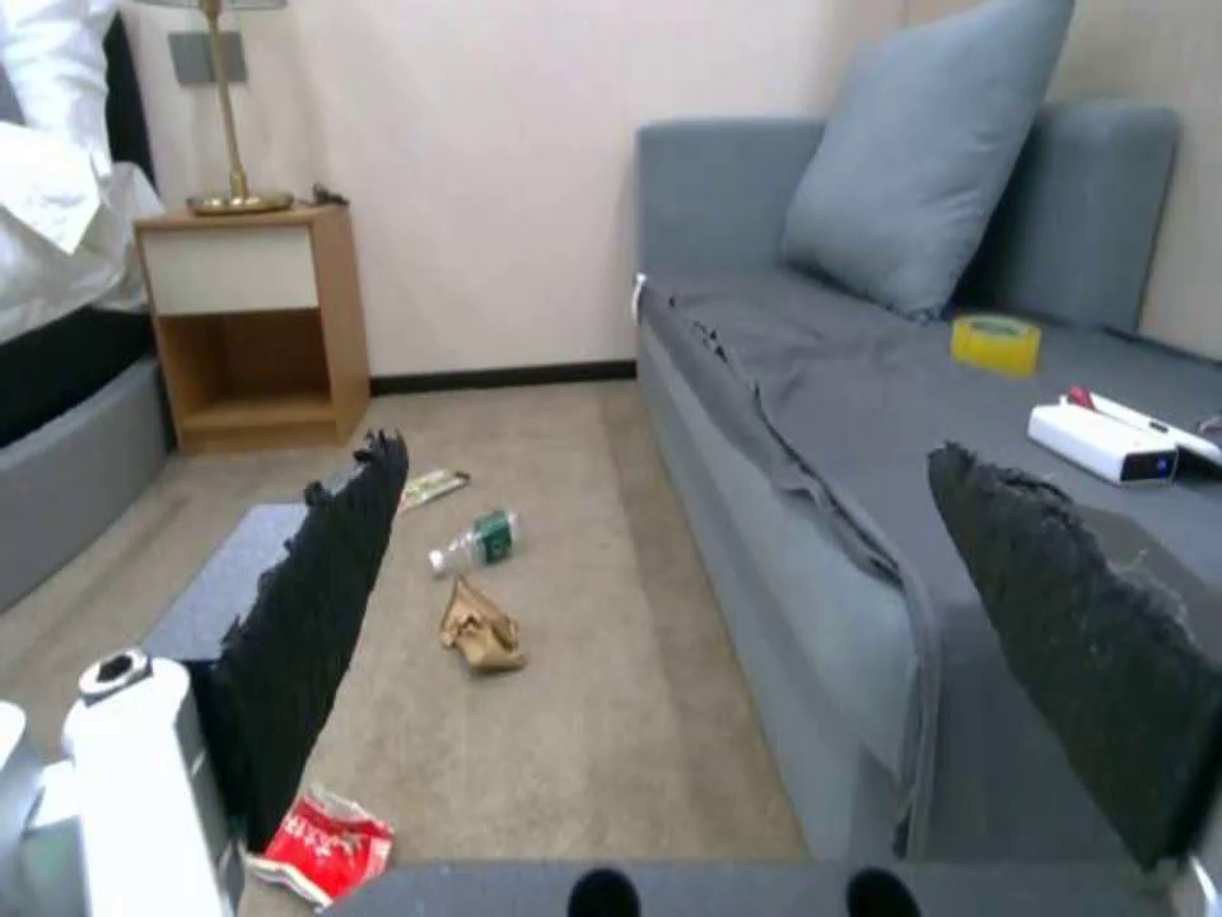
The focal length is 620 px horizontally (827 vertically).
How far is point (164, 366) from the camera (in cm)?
147.0
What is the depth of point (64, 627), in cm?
101.2
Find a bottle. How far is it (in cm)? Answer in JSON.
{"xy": [494, 536], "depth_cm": 114.7}
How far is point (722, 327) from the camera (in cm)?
108.3
